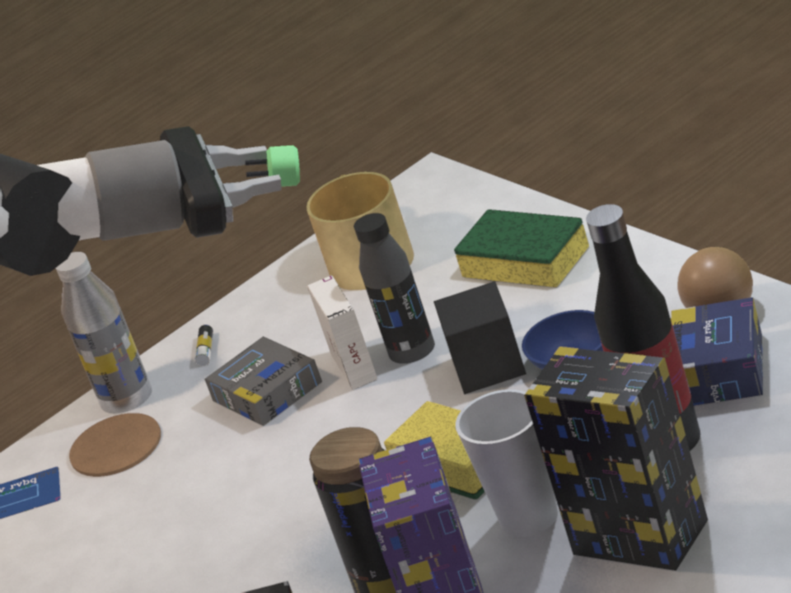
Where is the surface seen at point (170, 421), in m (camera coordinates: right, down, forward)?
(-0.209, 0.116, 2.492)

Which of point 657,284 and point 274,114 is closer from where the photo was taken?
point 657,284

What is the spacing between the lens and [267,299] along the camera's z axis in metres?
2.620

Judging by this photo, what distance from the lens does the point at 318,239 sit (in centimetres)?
258.3

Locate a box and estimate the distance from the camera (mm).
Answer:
(617, 456), 2076 mm

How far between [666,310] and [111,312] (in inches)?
22.18

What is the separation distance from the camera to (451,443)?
228.0 cm

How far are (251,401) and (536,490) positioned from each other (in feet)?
1.163

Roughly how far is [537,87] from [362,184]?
5.153 ft

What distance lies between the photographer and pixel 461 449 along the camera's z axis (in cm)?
227.0

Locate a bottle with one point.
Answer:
(392, 291)

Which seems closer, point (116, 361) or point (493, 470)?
point (493, 470)

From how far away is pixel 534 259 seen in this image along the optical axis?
2.489 meters

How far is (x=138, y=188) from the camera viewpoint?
2143 mm

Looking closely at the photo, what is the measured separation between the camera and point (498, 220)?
8.398 feet

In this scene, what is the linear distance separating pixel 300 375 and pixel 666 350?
16.04 inches

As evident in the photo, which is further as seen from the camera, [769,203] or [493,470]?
[769,203]

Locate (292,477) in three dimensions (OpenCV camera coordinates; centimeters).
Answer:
(-9.1, 15.9, 236.8)

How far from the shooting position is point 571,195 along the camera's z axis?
386.6 centimetres
